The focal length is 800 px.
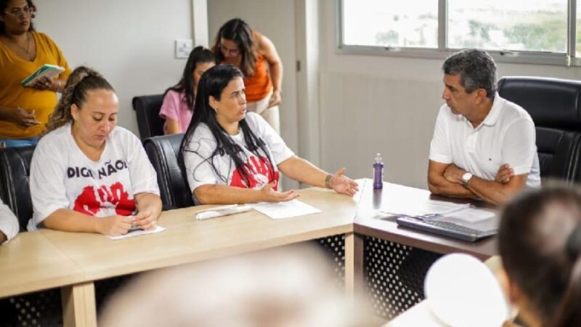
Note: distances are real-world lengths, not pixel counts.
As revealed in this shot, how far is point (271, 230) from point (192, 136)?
676 mm

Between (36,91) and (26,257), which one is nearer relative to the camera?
(26,257)

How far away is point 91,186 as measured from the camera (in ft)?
8.98

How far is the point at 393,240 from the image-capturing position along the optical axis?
8.34ft

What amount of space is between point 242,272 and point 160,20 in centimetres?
235

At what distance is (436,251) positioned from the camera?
2.42m

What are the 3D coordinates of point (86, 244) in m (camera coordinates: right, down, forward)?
(-0.63, 0.25, 2.44)

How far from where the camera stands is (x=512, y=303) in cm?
99

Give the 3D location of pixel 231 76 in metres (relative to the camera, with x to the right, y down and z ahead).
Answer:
(-0.23, -0.34, 3.12)

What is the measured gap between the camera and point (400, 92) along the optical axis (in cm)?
484

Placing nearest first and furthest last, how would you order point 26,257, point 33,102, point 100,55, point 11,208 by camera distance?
point 26,257, point 11,208, point 33,102, point 100,55

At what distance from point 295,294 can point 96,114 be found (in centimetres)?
94

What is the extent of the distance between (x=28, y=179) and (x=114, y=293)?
2.01ft

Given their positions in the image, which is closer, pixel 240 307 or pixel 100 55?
pixel 240 307

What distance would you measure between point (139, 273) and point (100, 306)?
0.51ft

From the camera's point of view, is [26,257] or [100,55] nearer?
[26,257]

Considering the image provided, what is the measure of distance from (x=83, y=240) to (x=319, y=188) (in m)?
1.08

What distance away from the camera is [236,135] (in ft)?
10.4

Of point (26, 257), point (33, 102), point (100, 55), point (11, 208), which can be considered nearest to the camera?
point (26, 257)

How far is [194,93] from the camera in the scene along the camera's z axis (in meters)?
4.28

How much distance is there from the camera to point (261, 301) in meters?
2.76

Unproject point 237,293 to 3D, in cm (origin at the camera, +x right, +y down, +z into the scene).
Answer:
(-18, 44, 270)

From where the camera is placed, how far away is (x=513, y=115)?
288 cm
